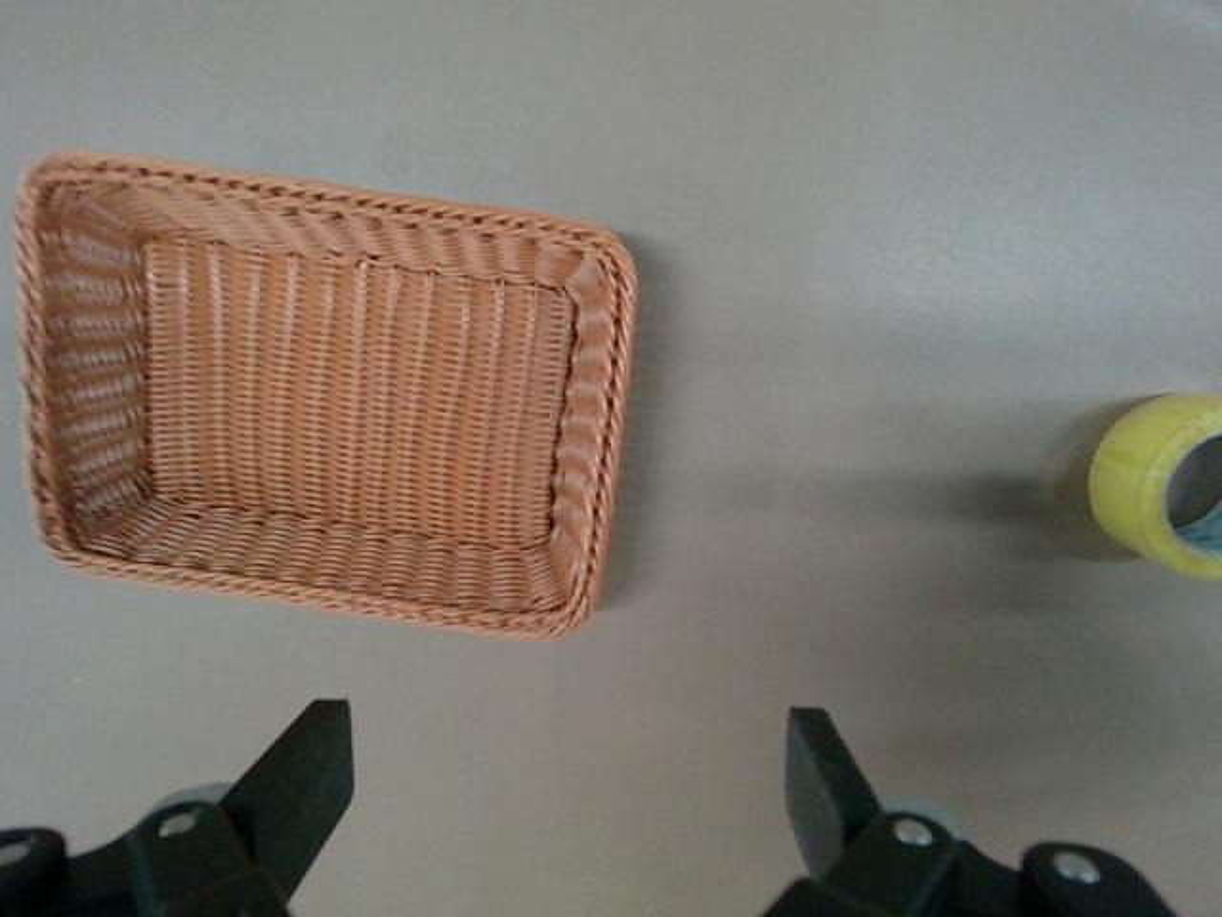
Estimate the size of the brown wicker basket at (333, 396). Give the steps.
Real size ≈ 34.3 cm
Edges: (25, 352), (620, 438)
Size in the image = √((620 - 25)² + (438 - 352)²) = 601 px
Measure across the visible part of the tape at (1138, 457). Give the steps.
Real size ≈ 10.0 cm
Edges: (1155, 400), (1155, 558)
Size in the image = 558 - 400 = 158 px
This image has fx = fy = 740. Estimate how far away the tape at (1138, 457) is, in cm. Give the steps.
Distance = focal length × real size / size in the image = 740 × 10.0 / 158 = 46.8 cm
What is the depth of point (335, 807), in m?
0.14
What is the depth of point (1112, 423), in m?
0.48
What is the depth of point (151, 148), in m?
0.46
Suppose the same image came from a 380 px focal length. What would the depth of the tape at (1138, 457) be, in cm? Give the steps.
Distance = focal length × real size / size in the image = 380 × 10.0 / 158 = 24.1 cm
